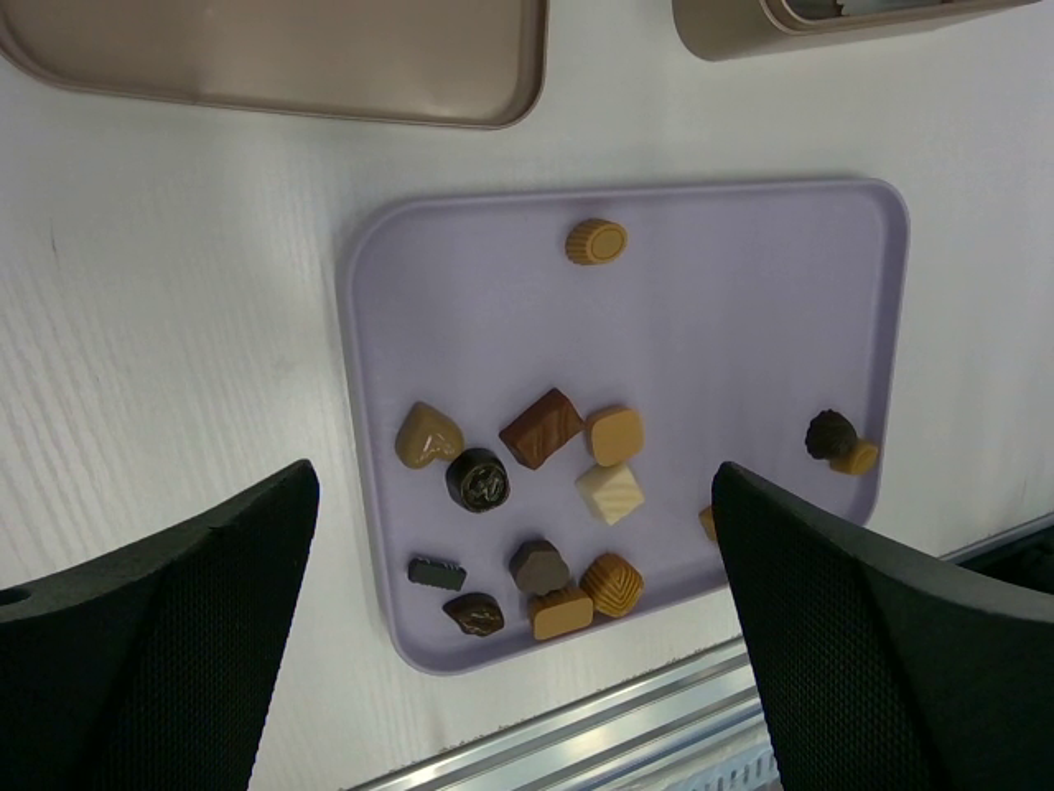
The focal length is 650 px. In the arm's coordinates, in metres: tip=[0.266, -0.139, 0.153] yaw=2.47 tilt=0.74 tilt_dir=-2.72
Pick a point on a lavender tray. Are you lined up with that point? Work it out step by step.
Lavender tray: at (741, 297)
Spot straight below the gripper: (392, 373)
Error right in the image ≈ 0.180 m
Error up in the image ≈ 0.027 m
Image right, in the arm's axes = (cos(yaw), sin(yaw)) = (cos(2.47), sin(2.47)) = (-0.783, 0.622)
Image up, in the arm's axes = (-sin(yaw), cos(yaw)) = (-0.622, -0.783)
Move = error right × image right + error up × image up = 0.180 × (-0.783, 0.622) + 0.027 × (-0.622, -0.783) = (-0.158, 0.091) m
Target = tip + move = (0.266, -0.139) + (-0.158, 0.091) = (0.108, -0.048) m
Length of the move = √((-0.158)² + 0.091²) = 0.182 m
Lined up (within 0.02 m)? 0.182 ≥ 0.02, so no
